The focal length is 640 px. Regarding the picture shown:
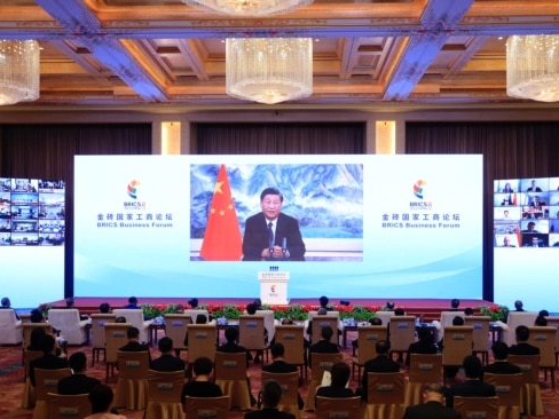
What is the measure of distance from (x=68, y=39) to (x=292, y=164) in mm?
5892

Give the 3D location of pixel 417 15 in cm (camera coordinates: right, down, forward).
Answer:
(194, -273, 903)

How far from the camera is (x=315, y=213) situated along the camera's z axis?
46.5 ft

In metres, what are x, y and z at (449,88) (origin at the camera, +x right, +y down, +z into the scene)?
(3.76, -2.67, 14.22)

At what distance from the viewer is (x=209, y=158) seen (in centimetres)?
1425

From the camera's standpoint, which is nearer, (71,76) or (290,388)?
(290,388)

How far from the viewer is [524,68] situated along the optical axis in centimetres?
928

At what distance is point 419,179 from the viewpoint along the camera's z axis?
14.0 m

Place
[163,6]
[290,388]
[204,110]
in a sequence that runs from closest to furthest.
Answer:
[290,388], [163,6], [204,110]

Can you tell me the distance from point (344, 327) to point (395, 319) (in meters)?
0.94

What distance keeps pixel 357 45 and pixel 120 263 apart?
705 cm

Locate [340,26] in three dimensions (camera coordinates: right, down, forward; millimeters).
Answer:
(877, -2616, 9206)

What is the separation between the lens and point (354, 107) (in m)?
15.0

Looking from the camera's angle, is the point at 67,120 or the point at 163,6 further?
the point at 67,120

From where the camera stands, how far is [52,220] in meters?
14.4

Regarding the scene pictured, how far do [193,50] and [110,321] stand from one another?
17.3ft

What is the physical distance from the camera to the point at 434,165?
14.0 m

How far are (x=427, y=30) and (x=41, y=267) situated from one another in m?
9.74

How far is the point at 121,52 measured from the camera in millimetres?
10530

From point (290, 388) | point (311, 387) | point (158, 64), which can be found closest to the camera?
point (290, 388)

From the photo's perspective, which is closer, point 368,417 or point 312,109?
point 368,417

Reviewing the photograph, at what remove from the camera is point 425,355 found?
695 cm

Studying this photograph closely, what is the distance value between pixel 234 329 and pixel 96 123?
1001 centimetres
